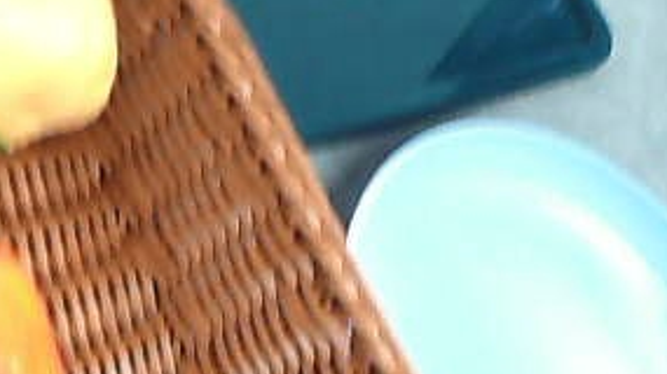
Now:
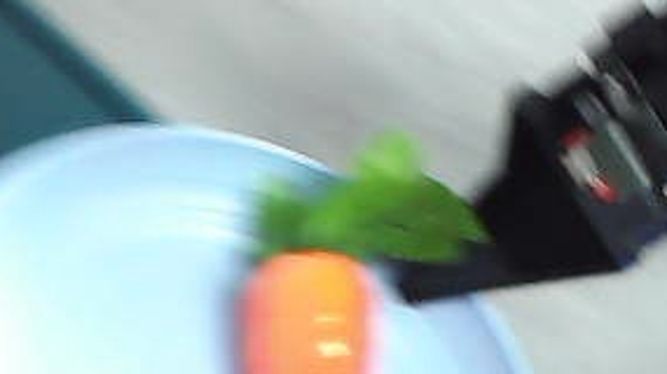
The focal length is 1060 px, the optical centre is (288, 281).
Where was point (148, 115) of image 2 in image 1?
out of view
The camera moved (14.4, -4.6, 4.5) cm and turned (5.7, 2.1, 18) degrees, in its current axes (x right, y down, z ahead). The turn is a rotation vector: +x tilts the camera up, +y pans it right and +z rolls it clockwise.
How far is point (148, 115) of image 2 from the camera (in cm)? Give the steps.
In image 1: out of view, so can't triangulate
Depth by eye ≈ 48.7 cm
